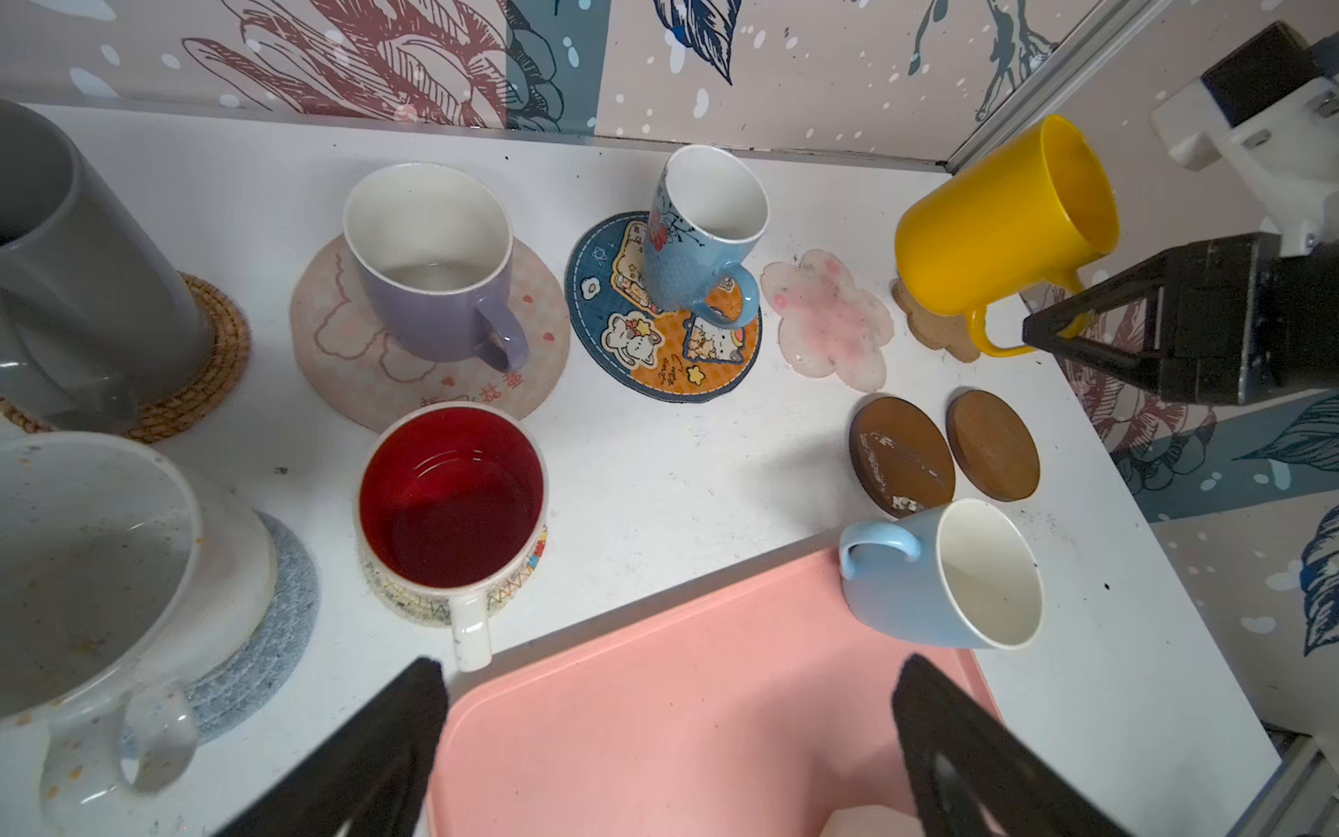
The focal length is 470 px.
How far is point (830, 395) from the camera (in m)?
0.44
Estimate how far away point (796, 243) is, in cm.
50.3
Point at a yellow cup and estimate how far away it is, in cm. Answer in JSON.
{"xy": [999, 217], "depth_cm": 26.2}
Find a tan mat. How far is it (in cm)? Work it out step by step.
Position in the image: (935, 330)
Endpoints: (896, 303), (980, 352)
Size in pixels = sqrt((980 - 896)^2 + (352 - 303)^2) = 97 px
Physical size ≈ 10.9 cm
Depth = focal length * physical size / size in pixels = 470 * 10.9 / 97 = 52.8 cm
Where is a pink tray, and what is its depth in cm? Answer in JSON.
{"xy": [689, 768], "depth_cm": 28.4}
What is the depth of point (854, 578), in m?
0.34
